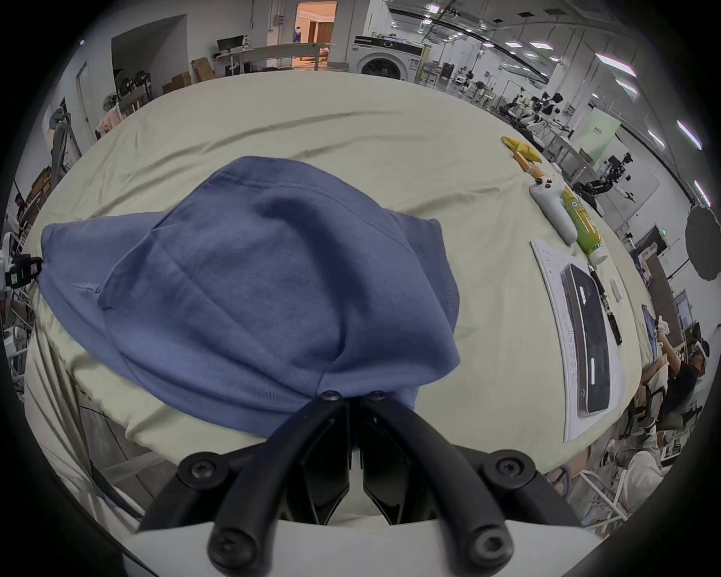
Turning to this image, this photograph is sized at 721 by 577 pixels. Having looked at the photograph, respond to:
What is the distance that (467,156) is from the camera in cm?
26.5

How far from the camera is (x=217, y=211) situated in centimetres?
10.9

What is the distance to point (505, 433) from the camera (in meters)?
0.10

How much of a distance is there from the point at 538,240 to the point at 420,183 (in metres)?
0.16

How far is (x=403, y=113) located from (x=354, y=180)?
28.2 centimetres

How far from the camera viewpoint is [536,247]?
0.615ft

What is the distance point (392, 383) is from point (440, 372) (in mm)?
24

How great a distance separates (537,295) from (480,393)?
11.9 cm

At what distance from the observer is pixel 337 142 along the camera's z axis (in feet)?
0.72

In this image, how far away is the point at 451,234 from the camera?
0.17 m

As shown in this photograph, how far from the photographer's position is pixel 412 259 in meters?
0.10

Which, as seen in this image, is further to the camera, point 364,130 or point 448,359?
point 364,130

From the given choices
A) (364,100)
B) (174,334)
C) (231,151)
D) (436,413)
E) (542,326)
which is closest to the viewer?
(174,334)

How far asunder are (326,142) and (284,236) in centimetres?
18.3

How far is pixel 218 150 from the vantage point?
0.630ft

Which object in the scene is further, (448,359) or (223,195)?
(223,195)

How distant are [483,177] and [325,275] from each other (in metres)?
0.28

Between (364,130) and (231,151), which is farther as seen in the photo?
(364,130)

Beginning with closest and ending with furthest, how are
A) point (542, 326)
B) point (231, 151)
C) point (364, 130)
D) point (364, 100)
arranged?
point (542, 326) → point (231, 151) → point (364, 130) → point (364, 100)

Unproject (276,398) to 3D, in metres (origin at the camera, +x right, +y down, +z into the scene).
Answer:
(-0.038, 0.050, 0.085)

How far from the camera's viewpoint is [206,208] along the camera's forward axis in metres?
0.11

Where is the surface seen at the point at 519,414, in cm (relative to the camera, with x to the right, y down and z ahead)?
(11.6, 9.1, 10.9)

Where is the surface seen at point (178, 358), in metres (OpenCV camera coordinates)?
(-0.096, 0.036, 0.081)
